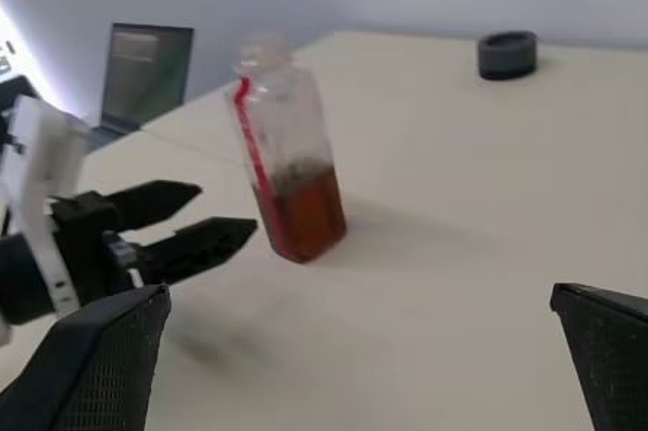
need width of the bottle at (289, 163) 5.6 cm
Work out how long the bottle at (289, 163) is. 15.0 cm
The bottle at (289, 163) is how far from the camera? 36.8 cm
